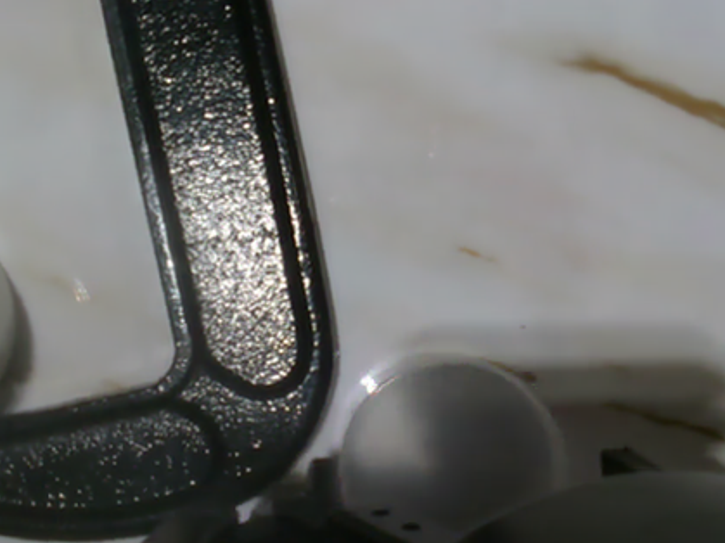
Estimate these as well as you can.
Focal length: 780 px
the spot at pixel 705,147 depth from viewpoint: 0.246 m
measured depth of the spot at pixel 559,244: 0.244 m
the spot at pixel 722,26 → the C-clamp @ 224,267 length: 0.169 m
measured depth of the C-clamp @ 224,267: 0.226 m
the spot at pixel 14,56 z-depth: 0.240 m
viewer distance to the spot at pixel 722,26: 0.247 m
